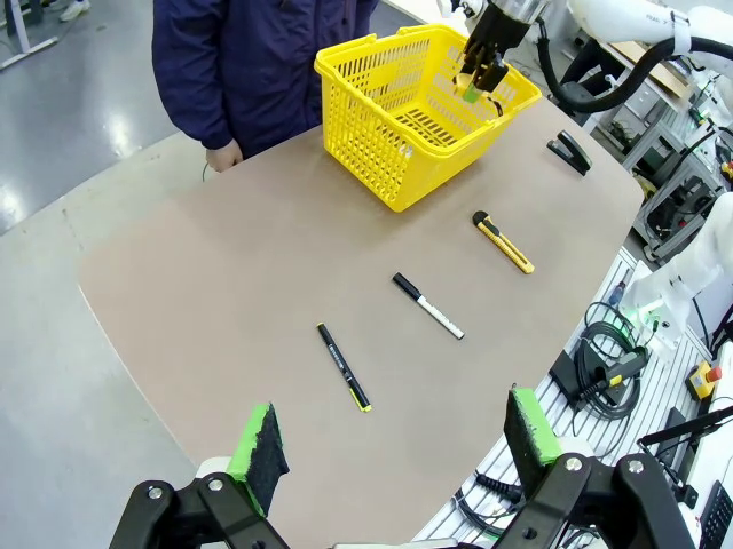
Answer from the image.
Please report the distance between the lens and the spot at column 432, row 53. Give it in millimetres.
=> 740 millimetres.
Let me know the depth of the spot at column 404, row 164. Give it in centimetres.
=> 56.6 centimetres.
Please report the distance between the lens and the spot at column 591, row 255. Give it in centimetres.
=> 76.5 centimetres.
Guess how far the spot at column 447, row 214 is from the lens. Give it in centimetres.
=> 71.3 centimetres.
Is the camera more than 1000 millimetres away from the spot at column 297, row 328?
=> No.
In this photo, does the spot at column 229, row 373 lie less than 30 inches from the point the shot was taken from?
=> Yes.
